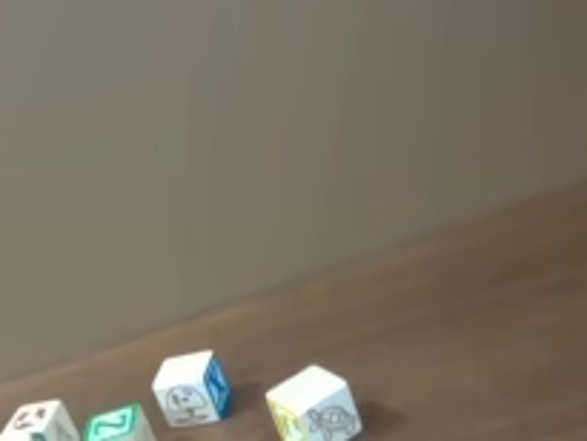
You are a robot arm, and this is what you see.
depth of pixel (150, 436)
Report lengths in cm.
approx. 48 centimetres
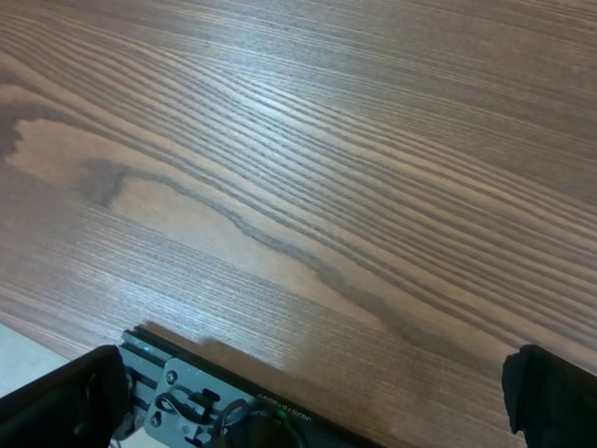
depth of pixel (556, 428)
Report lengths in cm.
approx. 8 centimetres
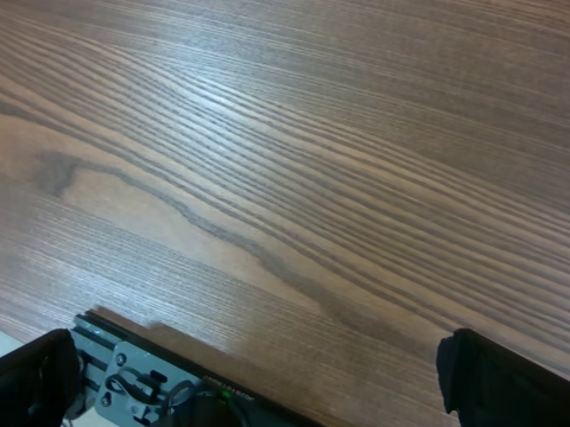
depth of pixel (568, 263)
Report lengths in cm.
approx. 29 centimetres
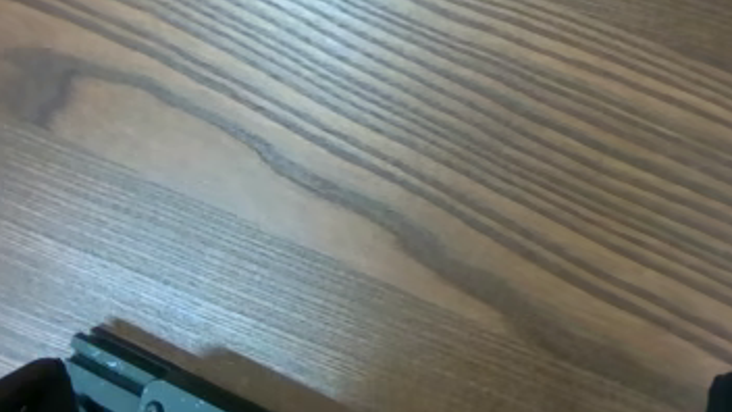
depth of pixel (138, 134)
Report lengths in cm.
approx. 36 centimetres
